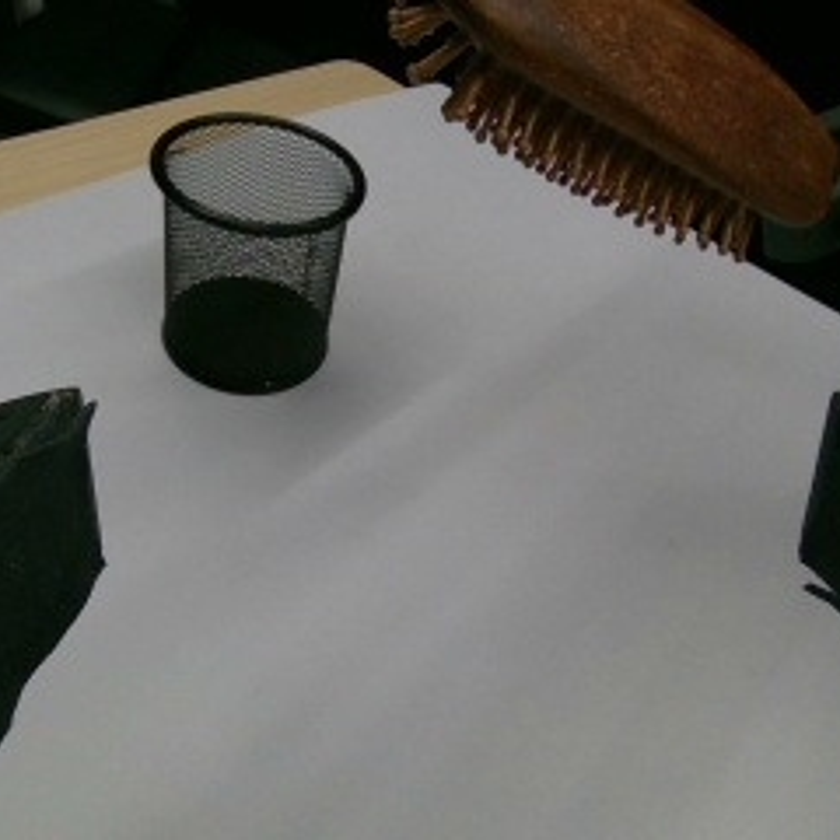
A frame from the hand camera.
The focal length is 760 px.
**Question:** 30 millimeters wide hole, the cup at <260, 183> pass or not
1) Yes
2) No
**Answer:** 2

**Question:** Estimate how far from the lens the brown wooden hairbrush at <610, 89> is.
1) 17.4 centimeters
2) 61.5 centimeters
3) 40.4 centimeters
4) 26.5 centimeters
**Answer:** 1

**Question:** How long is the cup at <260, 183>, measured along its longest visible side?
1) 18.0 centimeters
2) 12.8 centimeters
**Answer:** 2

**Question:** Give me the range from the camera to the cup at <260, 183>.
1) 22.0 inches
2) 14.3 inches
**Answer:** 2

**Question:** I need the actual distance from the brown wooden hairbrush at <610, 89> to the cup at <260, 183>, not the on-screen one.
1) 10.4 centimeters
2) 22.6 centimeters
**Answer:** 2

